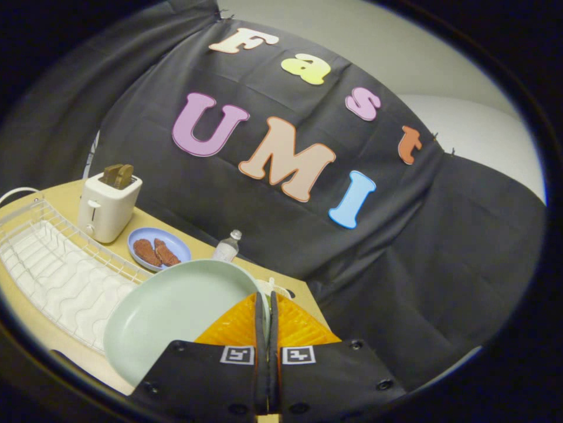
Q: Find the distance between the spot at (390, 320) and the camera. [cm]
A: 70.2 cm.
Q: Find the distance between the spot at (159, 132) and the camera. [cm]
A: 64.2 cm.
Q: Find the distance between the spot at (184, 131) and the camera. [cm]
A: 67.1 cm.
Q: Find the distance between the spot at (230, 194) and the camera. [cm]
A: 77.9 cm.
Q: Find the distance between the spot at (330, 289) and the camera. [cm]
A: 94.0 cm.
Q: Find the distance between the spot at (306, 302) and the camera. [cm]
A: 65.1 cm.
